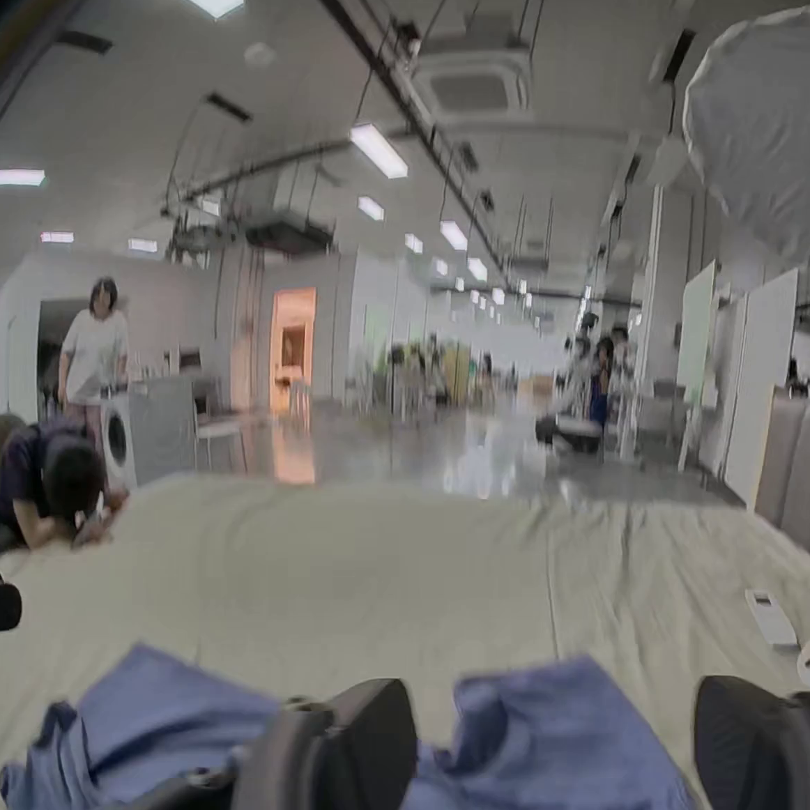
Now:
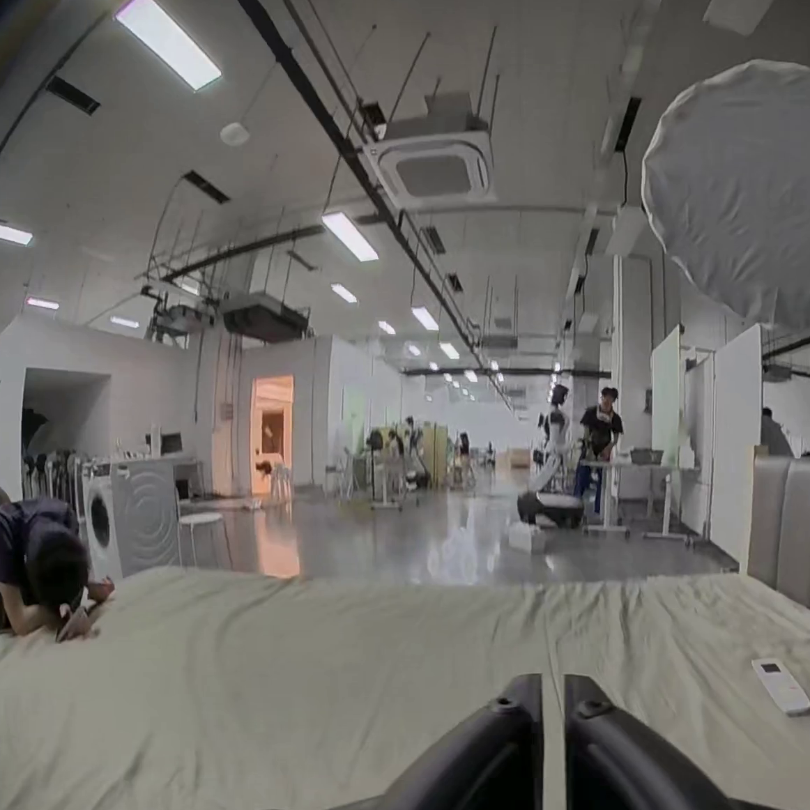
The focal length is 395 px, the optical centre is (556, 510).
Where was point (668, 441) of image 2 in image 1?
[692, 377]
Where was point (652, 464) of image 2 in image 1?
[674, 399]
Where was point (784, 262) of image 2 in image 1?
out of view
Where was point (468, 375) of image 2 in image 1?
[496, 294]
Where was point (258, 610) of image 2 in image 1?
[270, 511]
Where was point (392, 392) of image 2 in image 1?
[416, 309]
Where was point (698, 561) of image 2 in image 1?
[708, 499]
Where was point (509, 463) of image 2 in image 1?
[531, 388]
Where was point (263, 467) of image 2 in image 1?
[282, 381]
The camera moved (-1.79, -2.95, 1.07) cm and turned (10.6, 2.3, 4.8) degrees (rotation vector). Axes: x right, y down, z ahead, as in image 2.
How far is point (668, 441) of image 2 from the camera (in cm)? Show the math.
Same point in image 1: (692, 377)
Lens distortion: too large to triangulate
Depth by eye: about 405.4 cm
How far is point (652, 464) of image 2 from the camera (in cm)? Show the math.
Same point in image 1: (674, 399)
Lens distortion: small
Corrected for the turn = (674, 399) rotated by (-10.6, -2.3, -4.8) degrees = (647, 467)
Shift in x = 647 - 652 = -5 px, too small to triangulate
Depth by eye: about 381.9 cm
